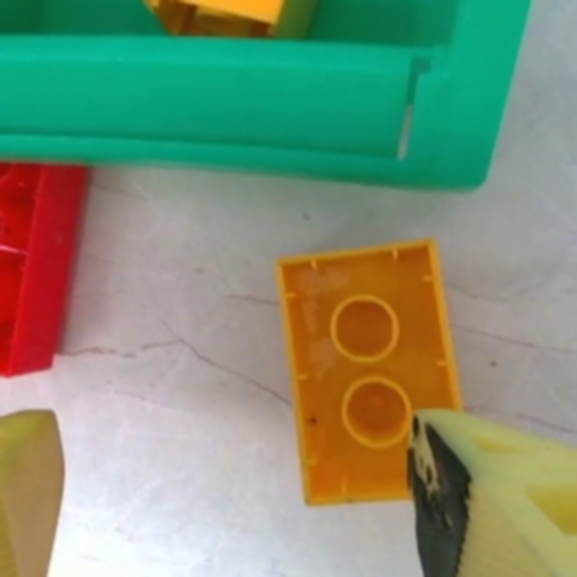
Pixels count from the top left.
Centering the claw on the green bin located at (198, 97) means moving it 6 mm to the left and 35 mm up.
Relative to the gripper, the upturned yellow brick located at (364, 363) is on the right.
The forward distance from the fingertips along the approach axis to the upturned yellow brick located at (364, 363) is 33 mm.
